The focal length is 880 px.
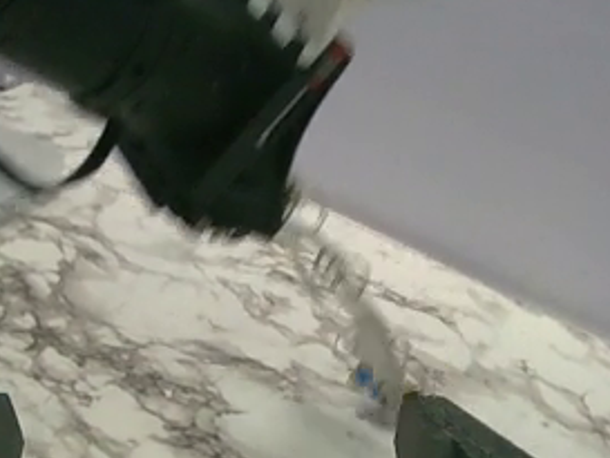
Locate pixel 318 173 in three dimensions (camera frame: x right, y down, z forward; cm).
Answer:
(1.2, -5.3, 87.3)

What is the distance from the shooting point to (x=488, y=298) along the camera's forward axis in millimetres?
783

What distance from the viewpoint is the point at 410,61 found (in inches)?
30.60

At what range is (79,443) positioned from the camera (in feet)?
1.816

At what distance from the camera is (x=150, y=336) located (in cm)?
65.9

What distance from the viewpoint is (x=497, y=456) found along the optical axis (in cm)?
11.0

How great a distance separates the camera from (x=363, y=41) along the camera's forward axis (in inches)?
31.25

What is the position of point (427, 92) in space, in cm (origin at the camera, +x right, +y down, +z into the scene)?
(10.5, -11.6, 77.9)

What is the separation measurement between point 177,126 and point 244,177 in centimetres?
5.7

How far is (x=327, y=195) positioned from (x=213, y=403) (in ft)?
1.061

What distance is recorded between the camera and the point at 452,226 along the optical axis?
0.814 metres

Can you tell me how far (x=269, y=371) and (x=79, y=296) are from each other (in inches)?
6.57

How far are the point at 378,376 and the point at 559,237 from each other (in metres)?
0.219

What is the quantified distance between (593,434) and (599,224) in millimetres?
181

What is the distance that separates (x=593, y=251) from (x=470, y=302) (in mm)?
109

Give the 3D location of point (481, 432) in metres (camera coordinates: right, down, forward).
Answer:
(0.024, 0.028, 0.121)

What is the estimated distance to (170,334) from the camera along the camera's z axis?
2.184 feet

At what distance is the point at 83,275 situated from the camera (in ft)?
2.331
